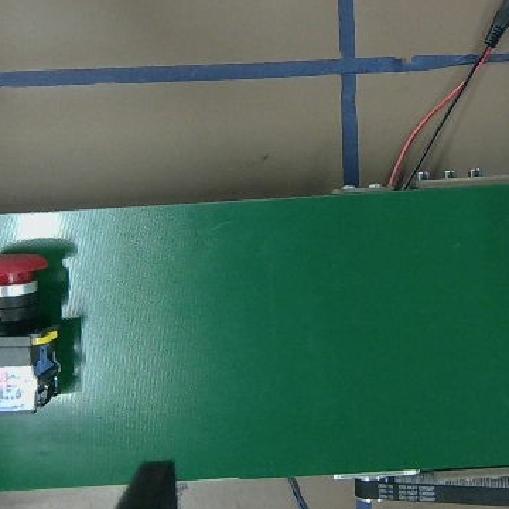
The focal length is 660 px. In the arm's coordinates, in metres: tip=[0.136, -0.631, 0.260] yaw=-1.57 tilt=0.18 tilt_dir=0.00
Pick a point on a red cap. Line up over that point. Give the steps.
Red cap: at (2, 270)
Where the gripper would land: (348, 366)
Error right in the image ≈ -0.177 m
Error up in the image ≈ 0.056 m
Image right, in the arm's axes = (cos(yaw), sin(yaw)) = (cos(-1.57), sin(-1.57)) = (0.001, -1.000)
Image up, in the arm's axes = (-sin(yaw), cos(yaw)) = (1.000, 0.001)
Move = error right × image right + error up × image up = -0.177 × (0.001, -1.000) + 0.056 × (1.000, 0.001) = (0.056, 0.177) m
New position = tip + move = (0.136, -0.631) + (0.056, 0.177) = (0.192, -0.454) m
Length of the move = √(0.056² + 0.177²) = 0.186 m
Lined up to begin with (within 0.02 m)? 0.186 ≥ 0.02, so no
